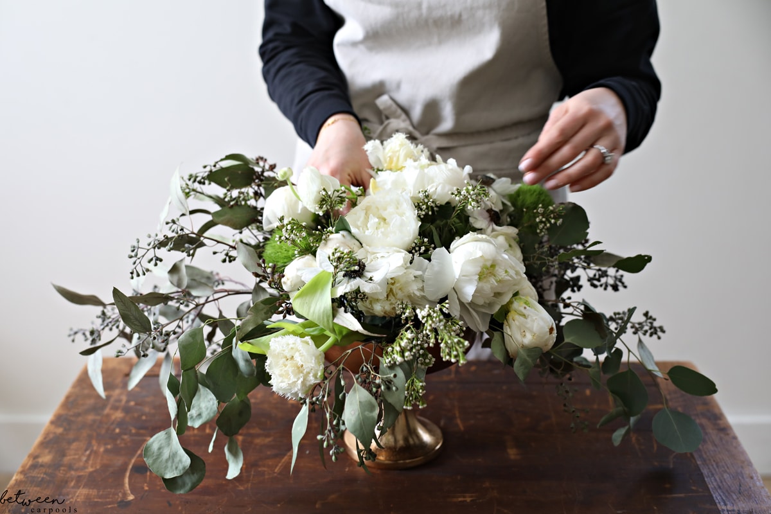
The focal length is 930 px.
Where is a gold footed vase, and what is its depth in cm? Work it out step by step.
Pixel: (401, 443)
Edges: (347, 454), (441, 435)
Size in pixels = sqrt((441 - 347)**2 + (454 - 435)**2) = 96 px
True size ~ 11.0 cm
Depth = focal length * true size / size in pixels = 930 * 11.0 / 96 = 106.6 cm
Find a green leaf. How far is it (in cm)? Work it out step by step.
Pixel: (298, 432)
Edges: (290, 473), (306, 401)
Size in pixels = sqrt((306 - 290)**2 + (473 - 401)**2) = 74 px
True size ~ 7.0 cm
Depth = focal length * true size / size in pixels = 930 * 7.0 / 74 = 88.0 cm
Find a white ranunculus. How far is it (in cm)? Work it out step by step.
Pixel: (385, 220)
Edges: (345, 218), (419, 223)
Size in pixels = sqrt((419 - 345)**2 + (223 - 218)**2) = 74 px
True size ~ 7.0 cm
Depth = focal length * true size / size in pixels = 930 * 7.0 / 74 = 88.0 cm
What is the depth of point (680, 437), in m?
1.017
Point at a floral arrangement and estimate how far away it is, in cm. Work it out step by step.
Pixel: (365, 301)
Edges: (64, 296), (647, 314)
Size in pixels = sqrt((647 - 64)**2 + (314 - 296)**2) = 583 px
True size ~ 57.9 cm
Depth = focal length * true size / size in pixels = 930 * 57.9 / 583 = 92.4 cm
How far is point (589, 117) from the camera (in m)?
1.045
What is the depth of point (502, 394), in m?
1.222
